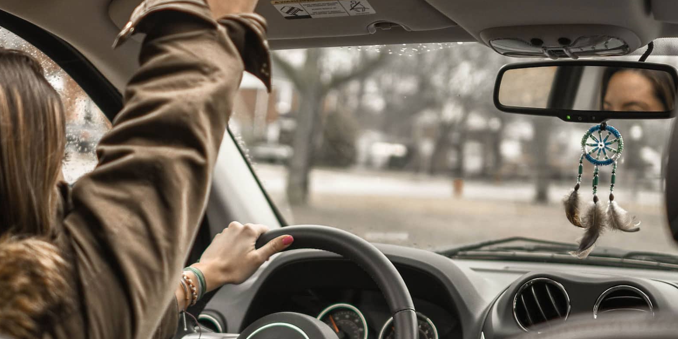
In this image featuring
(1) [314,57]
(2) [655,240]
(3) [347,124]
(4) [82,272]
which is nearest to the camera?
(4) [82,272]

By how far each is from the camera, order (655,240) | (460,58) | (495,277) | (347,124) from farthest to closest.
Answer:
(347,124), (460,58), (655,240), (495,277)

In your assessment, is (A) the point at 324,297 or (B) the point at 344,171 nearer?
(A) the point at 324,297

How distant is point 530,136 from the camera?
41.1ft

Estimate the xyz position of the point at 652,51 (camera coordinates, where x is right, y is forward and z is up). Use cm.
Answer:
(103, 257, 39)

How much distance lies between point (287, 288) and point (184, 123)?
177cm

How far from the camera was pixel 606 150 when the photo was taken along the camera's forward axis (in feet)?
7.83

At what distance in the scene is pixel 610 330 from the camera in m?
0.90

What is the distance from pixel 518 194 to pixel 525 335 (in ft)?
46.3

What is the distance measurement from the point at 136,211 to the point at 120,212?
2 cm

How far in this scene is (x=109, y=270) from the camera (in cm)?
107

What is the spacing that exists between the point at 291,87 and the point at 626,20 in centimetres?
1152

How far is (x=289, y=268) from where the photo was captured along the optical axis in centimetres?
276

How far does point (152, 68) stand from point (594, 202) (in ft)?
5.57

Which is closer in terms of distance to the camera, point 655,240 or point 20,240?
point 20,240

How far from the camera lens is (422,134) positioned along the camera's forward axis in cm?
1844

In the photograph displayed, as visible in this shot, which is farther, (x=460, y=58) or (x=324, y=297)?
(x=460, y=58)

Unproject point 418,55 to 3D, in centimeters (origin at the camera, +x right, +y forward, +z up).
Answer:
(34, 332, 49)

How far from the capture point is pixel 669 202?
0.95 metres

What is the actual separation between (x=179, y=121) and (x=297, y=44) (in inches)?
72.0

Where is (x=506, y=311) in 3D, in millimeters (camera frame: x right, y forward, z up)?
(508, 2352, -433)

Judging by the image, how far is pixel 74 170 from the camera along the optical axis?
2.74 meters

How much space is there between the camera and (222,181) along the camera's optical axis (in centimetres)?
295
